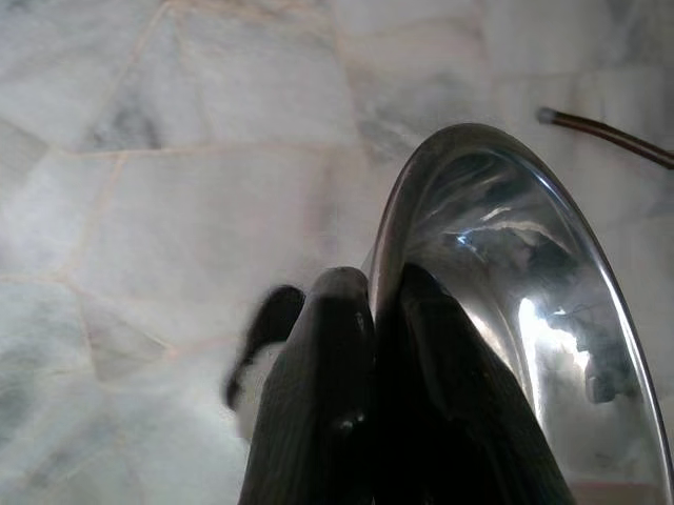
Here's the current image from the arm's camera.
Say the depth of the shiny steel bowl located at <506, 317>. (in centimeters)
19.0 cm.
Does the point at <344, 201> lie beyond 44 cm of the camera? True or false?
True.
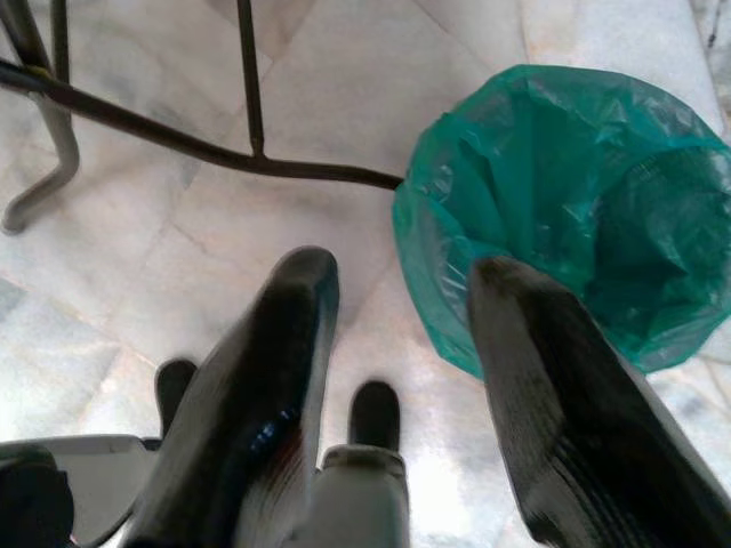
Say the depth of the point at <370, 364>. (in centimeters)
65.1 cm.
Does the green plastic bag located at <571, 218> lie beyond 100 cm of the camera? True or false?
False.
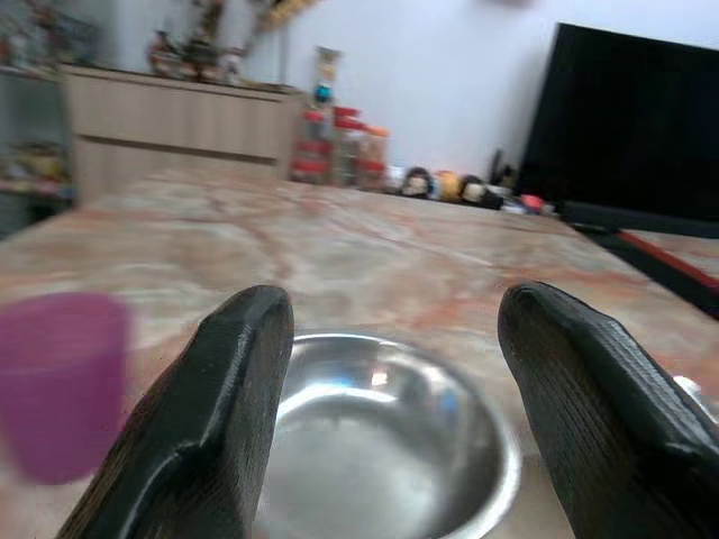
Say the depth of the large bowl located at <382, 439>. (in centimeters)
28.9 cm.
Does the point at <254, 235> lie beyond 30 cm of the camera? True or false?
True.
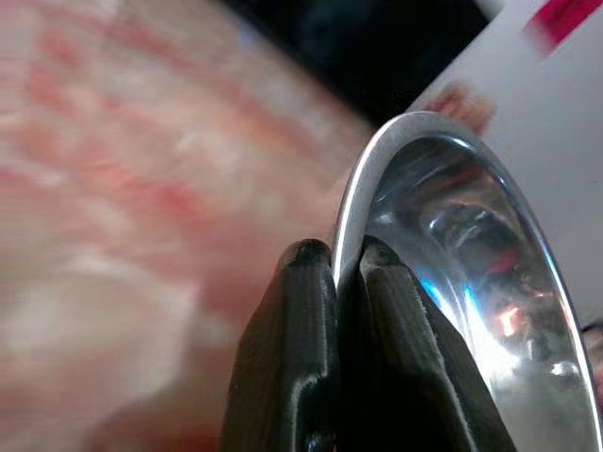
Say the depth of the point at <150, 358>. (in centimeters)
13.9 cm.
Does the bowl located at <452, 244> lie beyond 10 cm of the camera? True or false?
True.
